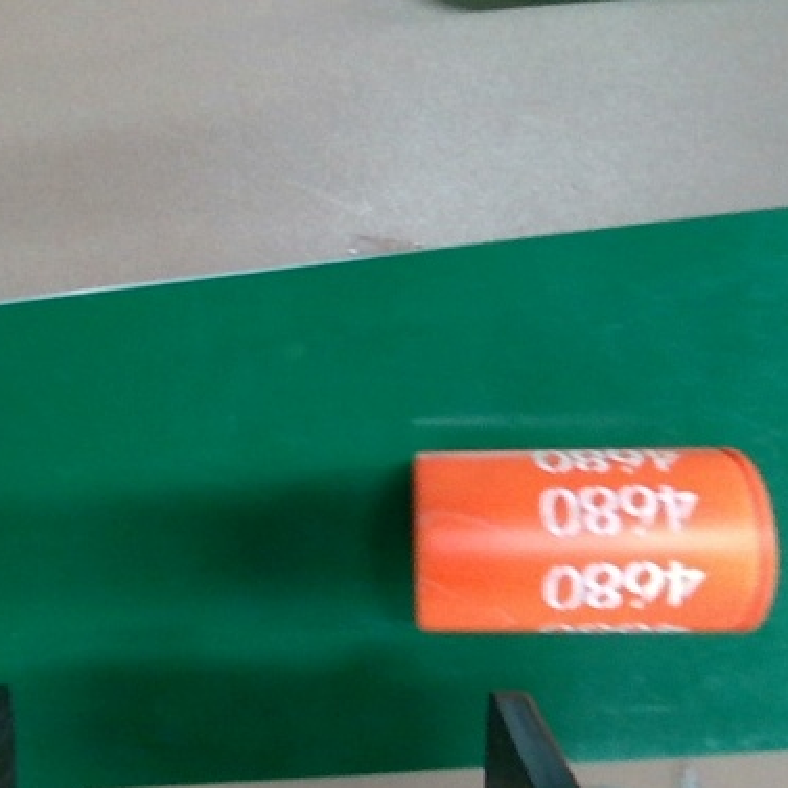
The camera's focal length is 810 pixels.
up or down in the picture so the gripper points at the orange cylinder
For the fingers to point right at the orange cylinder, the wrist-cam view says move up.

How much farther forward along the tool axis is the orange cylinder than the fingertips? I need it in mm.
The along-axis distance from the fingertips to the orange cylinder works out to 28 mm.

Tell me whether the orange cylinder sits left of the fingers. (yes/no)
no

